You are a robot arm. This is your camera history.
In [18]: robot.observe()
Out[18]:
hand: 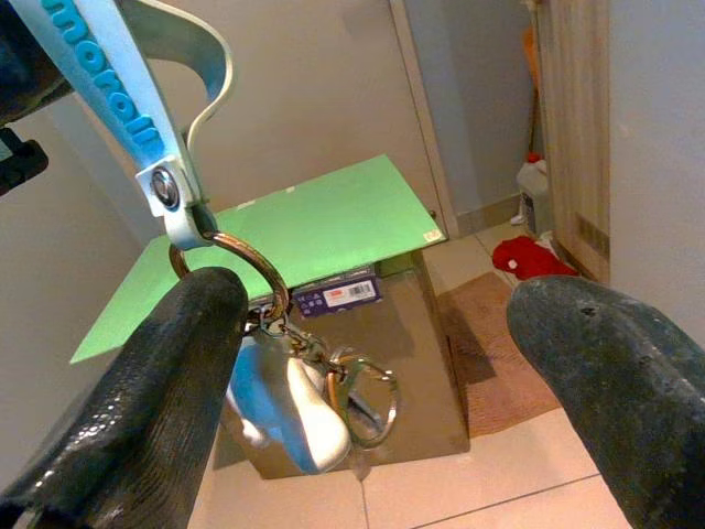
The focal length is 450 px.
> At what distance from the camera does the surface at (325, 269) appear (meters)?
0.696m
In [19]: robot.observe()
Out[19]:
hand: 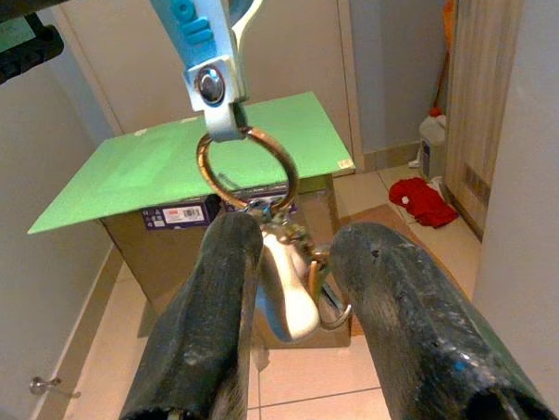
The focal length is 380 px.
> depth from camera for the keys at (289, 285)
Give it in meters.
0.109m
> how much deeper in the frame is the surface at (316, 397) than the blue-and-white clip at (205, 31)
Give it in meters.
0.813m
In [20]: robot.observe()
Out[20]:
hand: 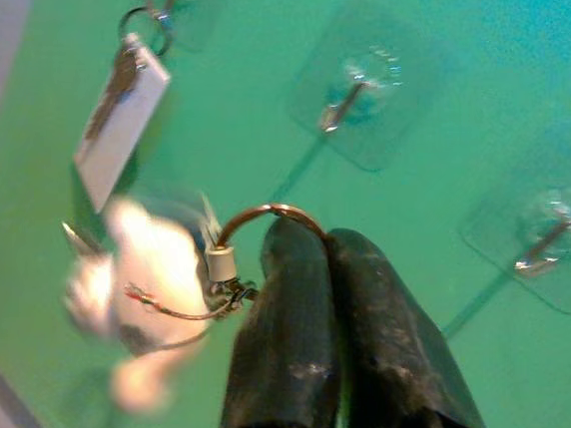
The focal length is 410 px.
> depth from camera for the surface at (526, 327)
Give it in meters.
0.187m
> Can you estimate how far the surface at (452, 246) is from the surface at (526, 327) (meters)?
0.049m
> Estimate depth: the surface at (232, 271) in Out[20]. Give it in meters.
0.109m
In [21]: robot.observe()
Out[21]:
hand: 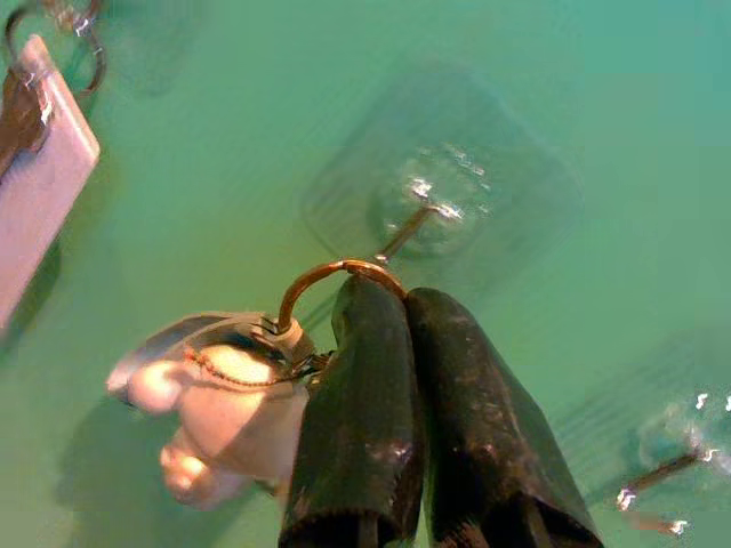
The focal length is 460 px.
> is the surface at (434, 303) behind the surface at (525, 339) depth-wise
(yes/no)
no
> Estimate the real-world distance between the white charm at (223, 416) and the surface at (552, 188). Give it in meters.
0.098m
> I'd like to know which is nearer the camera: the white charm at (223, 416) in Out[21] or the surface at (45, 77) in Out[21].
the white charm at (223, 416) in Out[21]
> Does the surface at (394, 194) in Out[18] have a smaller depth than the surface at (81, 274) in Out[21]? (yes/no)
no
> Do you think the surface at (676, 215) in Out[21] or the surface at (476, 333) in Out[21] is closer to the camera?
the surface at (476, 333) in Out[21]
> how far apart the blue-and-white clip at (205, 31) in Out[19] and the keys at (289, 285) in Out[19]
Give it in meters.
0.071m
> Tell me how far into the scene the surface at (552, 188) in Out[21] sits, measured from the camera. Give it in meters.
0.120m
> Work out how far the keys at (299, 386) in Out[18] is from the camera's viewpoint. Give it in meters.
0.111m
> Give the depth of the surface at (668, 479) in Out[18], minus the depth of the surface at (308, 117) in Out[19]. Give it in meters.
-0.821m
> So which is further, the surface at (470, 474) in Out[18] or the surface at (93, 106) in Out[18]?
the surface at (470, 474) in Out[18]
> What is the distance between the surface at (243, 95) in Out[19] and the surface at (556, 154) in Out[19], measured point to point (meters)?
0.586m
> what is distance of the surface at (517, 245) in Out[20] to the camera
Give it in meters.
0.184m
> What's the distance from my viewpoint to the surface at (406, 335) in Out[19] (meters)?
0.064m
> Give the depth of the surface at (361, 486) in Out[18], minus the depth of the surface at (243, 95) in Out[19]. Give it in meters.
0.881m
